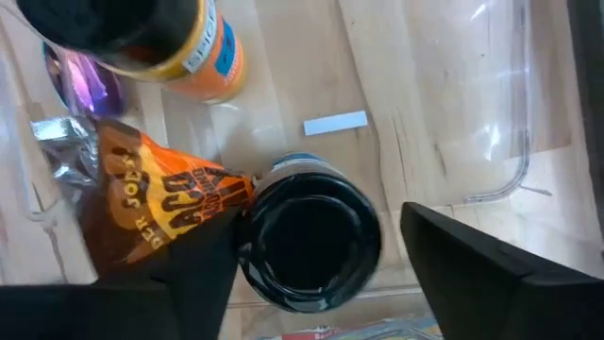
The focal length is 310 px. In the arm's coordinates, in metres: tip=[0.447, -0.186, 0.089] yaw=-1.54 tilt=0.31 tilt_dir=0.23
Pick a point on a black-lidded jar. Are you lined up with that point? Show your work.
Black-lidded jar: pixel (311, 240)
Spot straight below the gripper: (330, 220)
Offset right in the image ≈ -0.006 m
Offset up in the image ≈ -0.003 m
Image right, in the arm's axes = (cos(yaw), sin(yaw)) = (cos(-1.54), sin(-1.54)) = (0.031, -1.000)
Image up, in the arm's axes = (-sin(yaw), cos(yaw)) = (1.000, 0.031)
Move = offset right × image right + offset up × image up = -0.006 × (0.031, -1.000) + (-0.003) × (1.000, 0.031) = (-0.003, 0.006) m
Goal = tip + move = (0.447, -0.186) + (-0.003, 0.006) = (0.444, -0.180) m
Length of the move = √((-0.003)² + 0.006²) = 0.007 m
Lined up (within 0.02 m)? 0.007 < 0.02, so yes
